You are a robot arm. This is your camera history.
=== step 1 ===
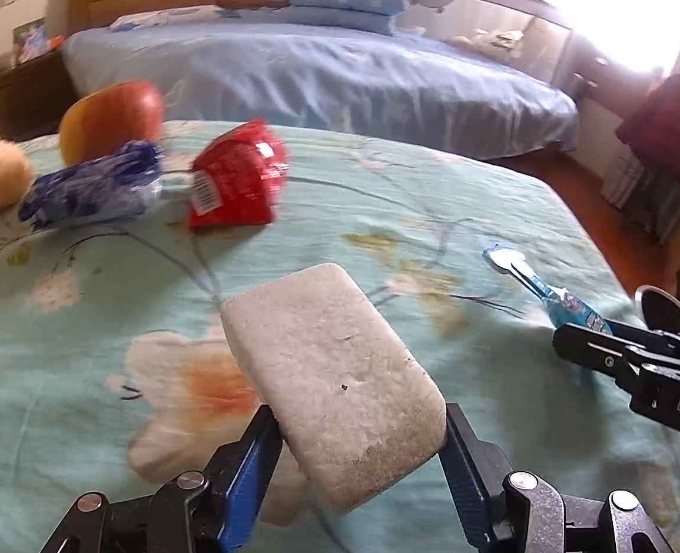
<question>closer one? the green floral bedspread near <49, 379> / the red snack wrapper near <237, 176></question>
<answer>The green floral bedspread.</answer>
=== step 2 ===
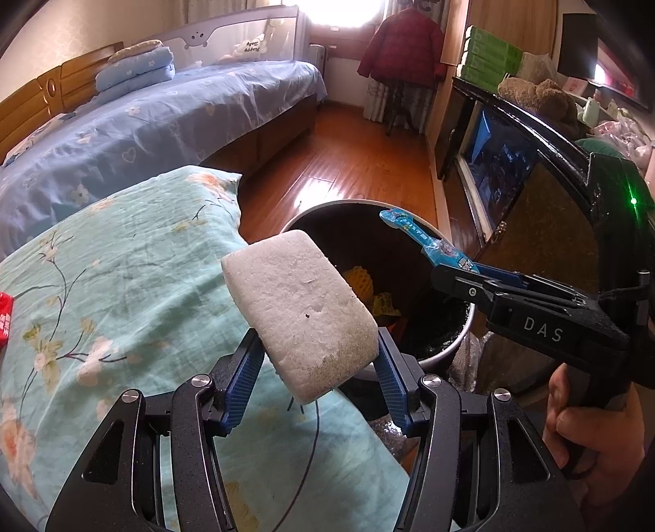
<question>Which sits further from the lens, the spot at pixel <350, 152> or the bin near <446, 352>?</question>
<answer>The spot at pixel <350, 152>.</answer>
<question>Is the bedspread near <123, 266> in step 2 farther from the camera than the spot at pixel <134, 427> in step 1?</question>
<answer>Yes.</answer>
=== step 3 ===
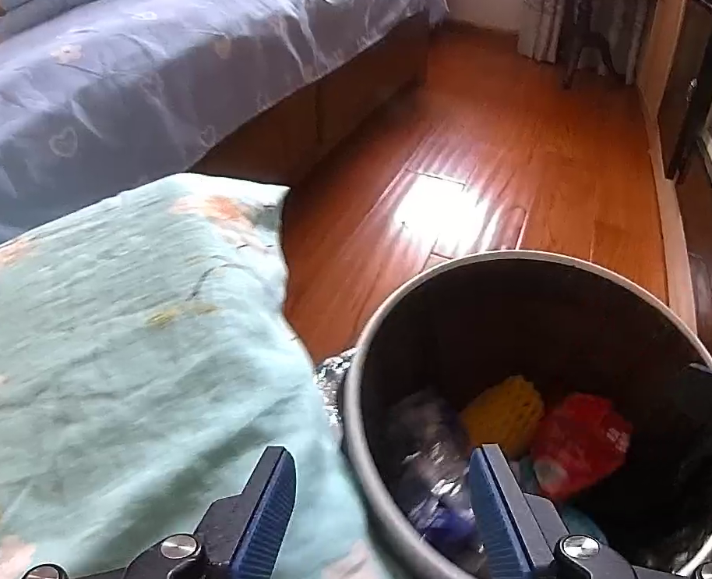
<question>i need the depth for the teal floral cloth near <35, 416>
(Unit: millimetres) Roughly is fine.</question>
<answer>About 177 millimeters.</answer>
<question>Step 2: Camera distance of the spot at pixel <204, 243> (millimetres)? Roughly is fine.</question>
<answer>About 197 millimeters.</answer>
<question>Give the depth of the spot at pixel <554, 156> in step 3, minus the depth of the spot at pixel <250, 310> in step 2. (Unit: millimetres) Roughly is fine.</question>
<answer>1172 millimeters.</answer>
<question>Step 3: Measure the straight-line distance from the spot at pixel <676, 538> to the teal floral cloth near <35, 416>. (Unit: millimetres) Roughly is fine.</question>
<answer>About 305 millimeters.</answer>
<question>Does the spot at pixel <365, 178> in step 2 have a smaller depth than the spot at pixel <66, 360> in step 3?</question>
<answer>No.</answer>
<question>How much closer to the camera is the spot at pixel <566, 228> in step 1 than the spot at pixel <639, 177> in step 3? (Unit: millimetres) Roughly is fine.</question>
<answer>930 millimeters.</answer>
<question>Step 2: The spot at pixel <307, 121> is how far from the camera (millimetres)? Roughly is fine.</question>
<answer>About 1395 millimeters.</answer>
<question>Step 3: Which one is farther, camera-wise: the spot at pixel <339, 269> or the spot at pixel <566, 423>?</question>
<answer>The spot at pixel <339, 269>.</answer>
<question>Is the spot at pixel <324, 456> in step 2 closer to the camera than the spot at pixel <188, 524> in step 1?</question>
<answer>No.</answer>
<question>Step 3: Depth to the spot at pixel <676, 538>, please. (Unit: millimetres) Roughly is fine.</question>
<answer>About 168 millimeters.</answer>
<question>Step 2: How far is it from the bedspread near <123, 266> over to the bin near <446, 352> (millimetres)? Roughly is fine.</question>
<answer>About 280 millimeters.</answer>
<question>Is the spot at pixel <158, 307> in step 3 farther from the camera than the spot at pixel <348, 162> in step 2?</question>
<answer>No.</answer>
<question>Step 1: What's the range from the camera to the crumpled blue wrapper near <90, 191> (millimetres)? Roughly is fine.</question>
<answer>About 176 millimeters.</answer>
